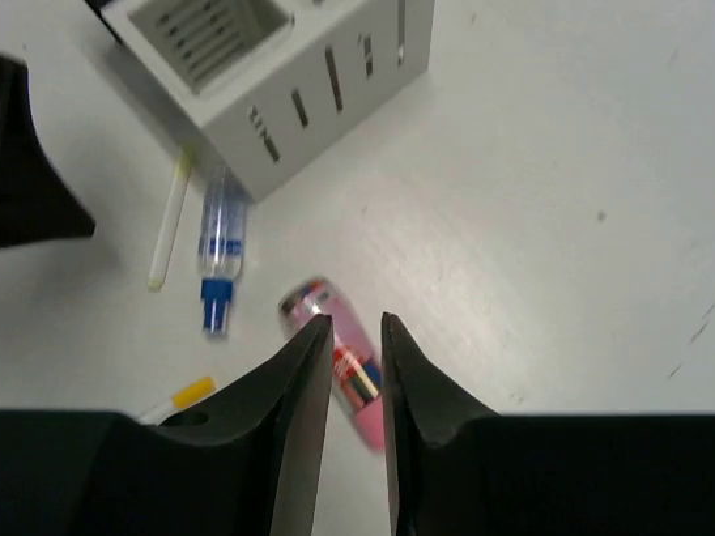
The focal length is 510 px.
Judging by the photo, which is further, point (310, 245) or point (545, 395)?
point (310, 245)

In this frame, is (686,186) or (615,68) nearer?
(686,186)

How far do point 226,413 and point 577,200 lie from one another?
0.383 m

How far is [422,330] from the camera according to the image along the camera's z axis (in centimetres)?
38.5

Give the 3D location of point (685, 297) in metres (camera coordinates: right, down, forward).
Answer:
(0.248, 0.022, 0.374)

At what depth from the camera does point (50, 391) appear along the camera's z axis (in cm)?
39.9

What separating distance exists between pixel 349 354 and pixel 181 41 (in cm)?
24.8

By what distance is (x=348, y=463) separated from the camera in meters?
0.368

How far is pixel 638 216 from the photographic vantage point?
0.392 metres

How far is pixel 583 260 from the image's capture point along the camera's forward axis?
0.387 metres

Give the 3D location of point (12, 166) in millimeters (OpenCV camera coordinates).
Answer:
(-185, -54, 280)

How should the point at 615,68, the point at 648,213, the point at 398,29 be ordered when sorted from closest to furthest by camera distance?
the point at 398,29
the point at 648,213
the point at 615,68

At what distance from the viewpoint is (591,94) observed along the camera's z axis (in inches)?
16.52

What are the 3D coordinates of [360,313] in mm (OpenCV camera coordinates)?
(2, 35, 393)

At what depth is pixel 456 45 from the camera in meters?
0.441

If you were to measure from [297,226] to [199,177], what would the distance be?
0.096 meters

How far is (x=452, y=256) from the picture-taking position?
15.64 inches

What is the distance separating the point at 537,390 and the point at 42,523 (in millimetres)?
377

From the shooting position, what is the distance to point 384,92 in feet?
1.371

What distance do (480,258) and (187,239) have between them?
0.235 meters

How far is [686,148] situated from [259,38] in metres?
0.352

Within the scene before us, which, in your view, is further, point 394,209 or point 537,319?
point 394,209

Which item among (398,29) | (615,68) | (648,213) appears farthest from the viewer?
(615,68)
